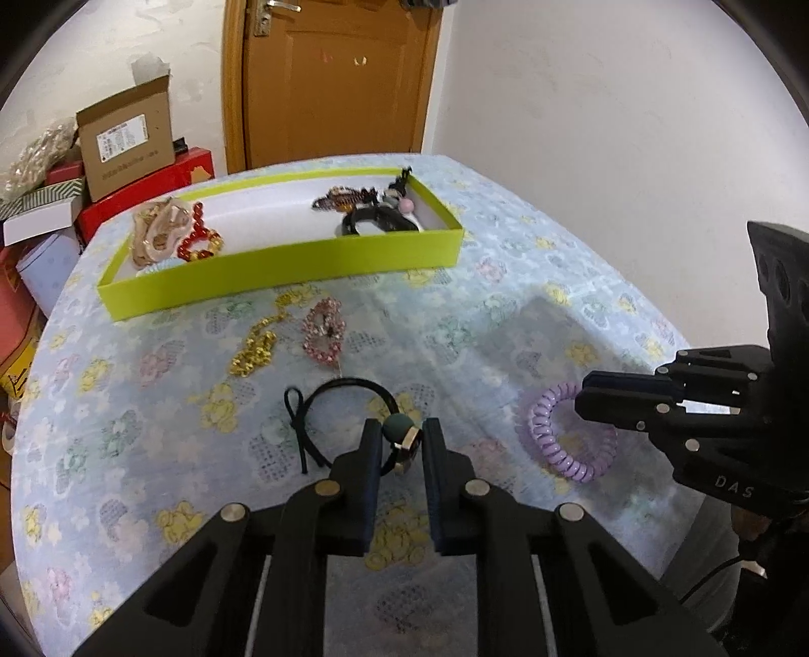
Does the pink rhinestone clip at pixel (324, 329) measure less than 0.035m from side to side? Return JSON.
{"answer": true}
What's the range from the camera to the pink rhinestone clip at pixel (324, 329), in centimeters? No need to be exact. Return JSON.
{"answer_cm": 17}
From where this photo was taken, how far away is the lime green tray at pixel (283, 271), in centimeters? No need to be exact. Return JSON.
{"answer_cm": 19}
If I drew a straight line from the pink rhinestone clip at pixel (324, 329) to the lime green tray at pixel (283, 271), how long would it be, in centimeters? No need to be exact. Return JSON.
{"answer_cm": 5}
